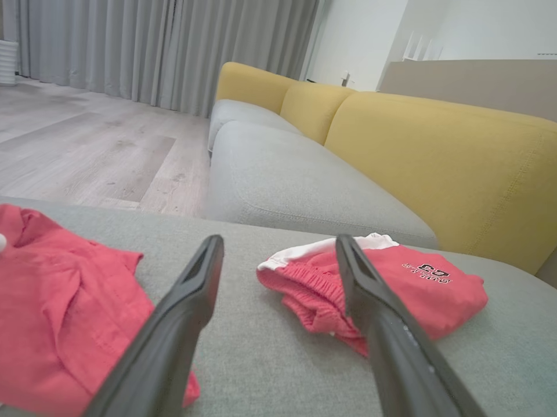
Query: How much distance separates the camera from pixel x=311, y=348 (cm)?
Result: 21.6 centimetres
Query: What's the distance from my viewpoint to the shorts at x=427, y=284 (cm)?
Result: 25.9 centimetres
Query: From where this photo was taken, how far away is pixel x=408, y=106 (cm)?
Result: 106.6 centimetres
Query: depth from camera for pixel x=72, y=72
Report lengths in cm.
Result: 297.6 centimetres
